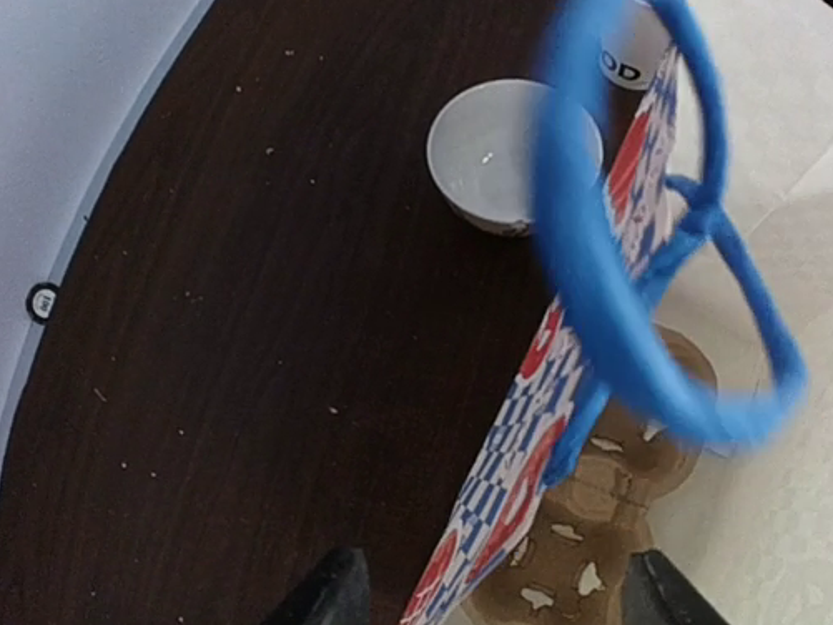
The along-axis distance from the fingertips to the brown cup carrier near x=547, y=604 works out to 13.9 cm.
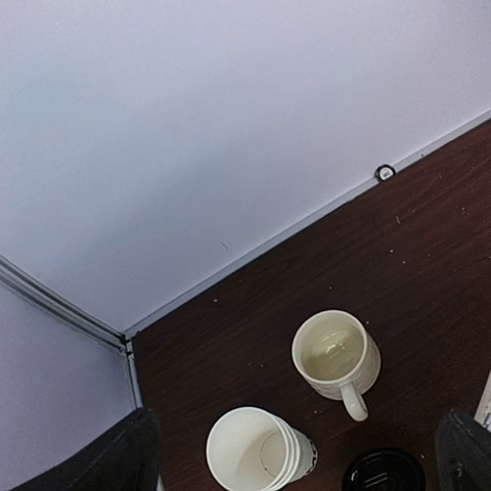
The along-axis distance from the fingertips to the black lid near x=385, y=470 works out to 13.2 cm.
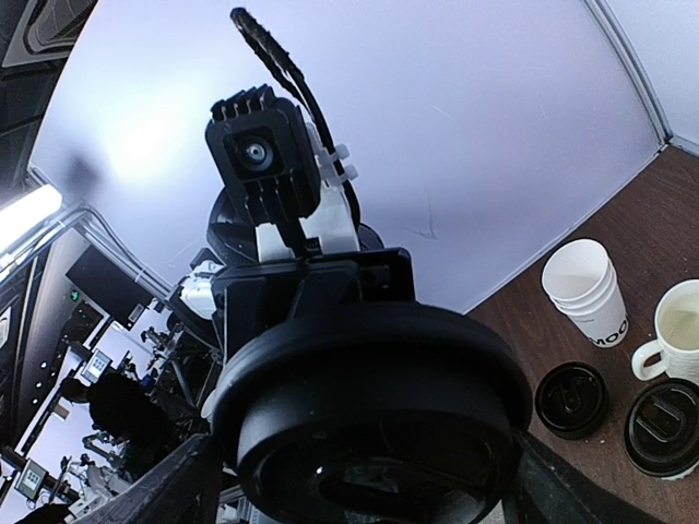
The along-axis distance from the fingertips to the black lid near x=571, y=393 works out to 22.0 cm.
